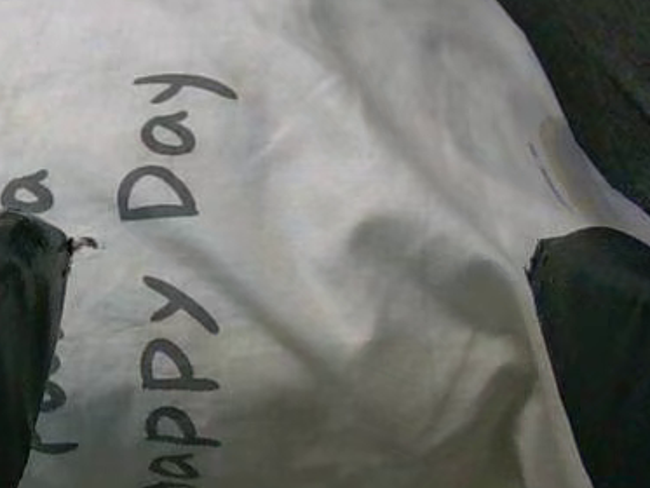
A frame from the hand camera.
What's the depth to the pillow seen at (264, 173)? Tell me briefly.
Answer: In camera coordinates, the pillow seen at (264, 173) has a depth of 207 mm.
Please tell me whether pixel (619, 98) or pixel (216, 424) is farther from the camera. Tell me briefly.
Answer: Of pixel (619, 98) and pixel (216, 424), the one sitting further away is pixel (619, 98).
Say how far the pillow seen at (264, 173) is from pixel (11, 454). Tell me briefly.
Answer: distance from the pillow seen at (264, 173) to pixel (11, 454) is roughly 139 mm
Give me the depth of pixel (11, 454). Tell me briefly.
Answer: The estimated depth of pixel (11, 454) from the camera is 77 mm.
